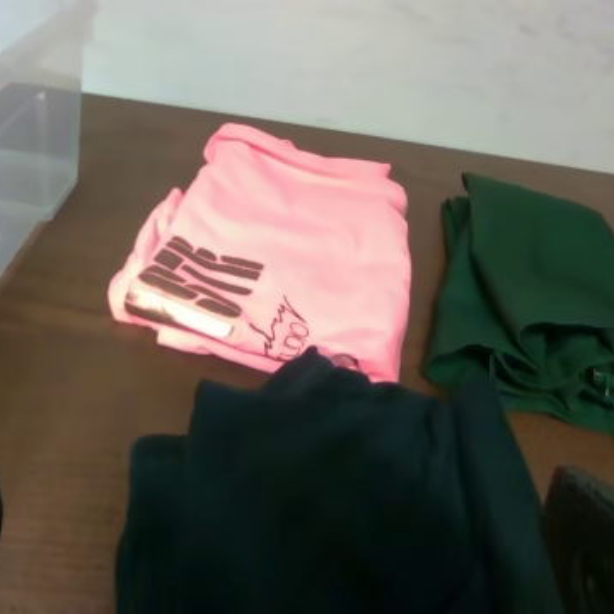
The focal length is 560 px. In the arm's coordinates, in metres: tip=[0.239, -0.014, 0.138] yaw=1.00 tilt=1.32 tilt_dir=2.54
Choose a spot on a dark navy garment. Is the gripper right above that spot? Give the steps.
Dark navy garment: pixel (328, 478)
Going straight down, the gripper lands: below the picture
Gap right in the picture ~ 0.040 m
Gap up in the picture ~ 0.093 m
Picture right, in the arm's axes = (cos(yaw), sin(yaw)) = (cos(1.00), sin(1.00)) = (0.540, 0.841)
Picture up, in the arm's axes = (-sin(yaw), cos(yaw)) = (-0.841, 0.540)
Move = gap right * picture right + gap up * picture up = 0.040 * (0.540, 0.841) + 0.093 * (-0.841, 0.540) = (-0.057, 0.084) m
Target = tip + move = (0.239, -0.014) + (-0.057, 0.084) = (0.182, 0.070) m
Distance to move = sqrt((-0.057)**2 + 0.084**2) = 0.102 m
Lined up (within 0.02 m)? 0.102 >= 0.02, so no
